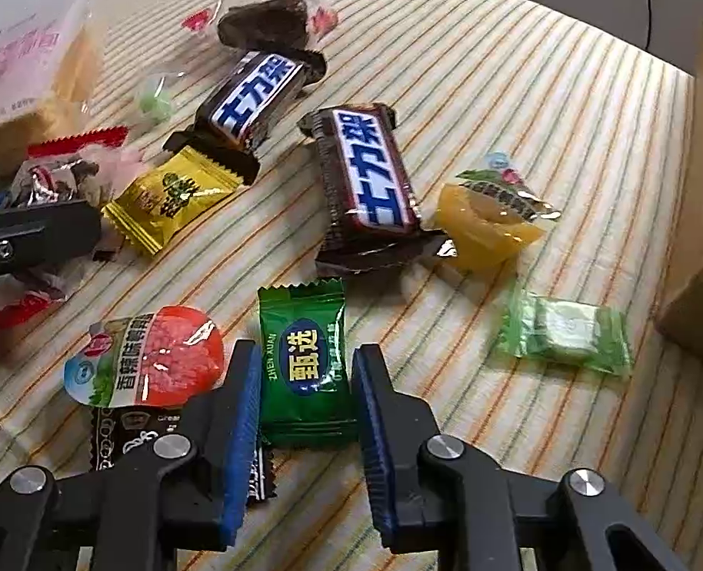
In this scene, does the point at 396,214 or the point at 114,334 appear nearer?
the point at 114,334

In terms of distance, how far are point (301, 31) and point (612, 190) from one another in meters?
0.16

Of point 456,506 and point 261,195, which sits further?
point 261,195

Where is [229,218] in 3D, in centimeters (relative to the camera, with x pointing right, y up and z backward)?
(-4.3, 2.4, -16.3)

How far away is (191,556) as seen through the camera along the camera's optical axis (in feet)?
0.34

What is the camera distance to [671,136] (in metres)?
0.19

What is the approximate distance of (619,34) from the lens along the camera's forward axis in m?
0.47

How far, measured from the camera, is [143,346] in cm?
11.4

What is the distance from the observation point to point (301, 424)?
0.12 metres

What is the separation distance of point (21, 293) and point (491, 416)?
147 mm

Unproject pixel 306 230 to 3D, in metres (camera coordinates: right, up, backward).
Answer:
(-0.015, 0.019, -0.161)

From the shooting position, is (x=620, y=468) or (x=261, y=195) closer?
(x=620, y=468)

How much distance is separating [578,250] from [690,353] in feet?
0.19

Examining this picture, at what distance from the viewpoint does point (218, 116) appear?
0.17 metres

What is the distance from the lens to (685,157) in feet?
0.60

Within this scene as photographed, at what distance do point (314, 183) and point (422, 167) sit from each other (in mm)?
42

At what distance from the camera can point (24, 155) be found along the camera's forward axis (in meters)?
0.17

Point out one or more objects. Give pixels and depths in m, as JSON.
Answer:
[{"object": "green candy", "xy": [304, 360], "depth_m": 0.122}]
